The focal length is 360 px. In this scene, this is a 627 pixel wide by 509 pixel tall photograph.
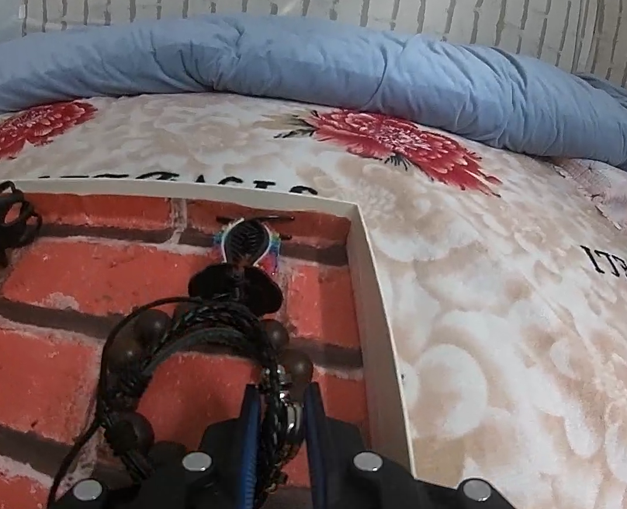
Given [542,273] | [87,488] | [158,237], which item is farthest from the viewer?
[542,273]

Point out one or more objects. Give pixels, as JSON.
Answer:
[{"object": "black braided cord bracelet", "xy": [184, 337]}]

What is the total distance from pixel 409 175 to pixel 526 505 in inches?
12.12

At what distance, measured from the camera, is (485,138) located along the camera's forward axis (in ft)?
1.90

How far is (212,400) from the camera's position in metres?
0.14

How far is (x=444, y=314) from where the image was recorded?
20.7cm

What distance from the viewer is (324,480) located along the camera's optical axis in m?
0.07

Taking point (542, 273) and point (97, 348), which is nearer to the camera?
point (97, 348)

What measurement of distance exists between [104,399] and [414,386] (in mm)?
144

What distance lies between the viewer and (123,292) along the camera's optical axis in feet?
0.59

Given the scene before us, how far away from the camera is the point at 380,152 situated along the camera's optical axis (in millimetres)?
412

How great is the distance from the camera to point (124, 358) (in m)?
0.13

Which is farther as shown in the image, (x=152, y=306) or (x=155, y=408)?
(x=152, y=306)

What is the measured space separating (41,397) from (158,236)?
0.432 feet

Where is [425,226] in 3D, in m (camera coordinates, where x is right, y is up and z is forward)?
(0.088, 0.023, 0.276)

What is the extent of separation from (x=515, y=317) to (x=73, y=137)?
1.650 feet

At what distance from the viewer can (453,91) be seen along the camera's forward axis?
1.764 feet

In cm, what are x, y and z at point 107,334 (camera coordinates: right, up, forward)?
(-10.3, -3.8, 15.6)
